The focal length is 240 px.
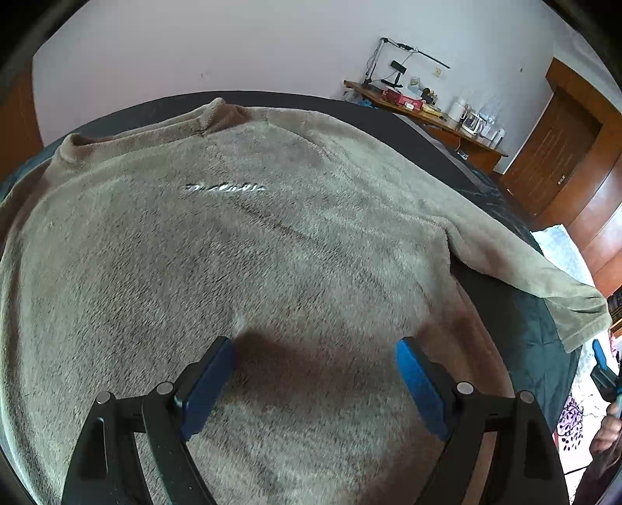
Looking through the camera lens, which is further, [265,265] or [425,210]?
[425,210]

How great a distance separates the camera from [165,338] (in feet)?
0.360

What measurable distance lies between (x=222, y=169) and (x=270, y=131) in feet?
0.311

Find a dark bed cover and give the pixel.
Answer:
(517,323)

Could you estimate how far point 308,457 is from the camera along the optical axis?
0.304ft

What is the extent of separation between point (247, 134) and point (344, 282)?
20.4 centimetres

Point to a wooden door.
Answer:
(556,155)

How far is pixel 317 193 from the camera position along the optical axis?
0.652 feet

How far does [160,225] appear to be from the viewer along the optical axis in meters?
0.148

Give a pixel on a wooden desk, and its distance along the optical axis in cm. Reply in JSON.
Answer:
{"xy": [452, 127], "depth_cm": 150.7}

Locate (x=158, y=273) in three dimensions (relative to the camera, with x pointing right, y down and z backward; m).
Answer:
(-0.096, 0.002, -0.128)

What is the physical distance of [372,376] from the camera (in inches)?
4.84

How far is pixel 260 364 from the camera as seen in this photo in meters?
0.115

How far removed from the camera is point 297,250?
6.33 inches

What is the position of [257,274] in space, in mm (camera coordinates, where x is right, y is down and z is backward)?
(-33, 3, -144)

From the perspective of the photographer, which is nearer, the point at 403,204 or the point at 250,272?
the point at 250,272

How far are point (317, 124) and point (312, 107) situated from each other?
177 mm

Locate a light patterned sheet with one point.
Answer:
(572, 420)

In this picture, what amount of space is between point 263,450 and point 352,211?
180 millimetres

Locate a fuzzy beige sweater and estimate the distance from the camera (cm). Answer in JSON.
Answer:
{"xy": [241, 241], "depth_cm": 15.5}

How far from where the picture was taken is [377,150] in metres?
0.244

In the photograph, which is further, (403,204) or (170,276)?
(403,204)
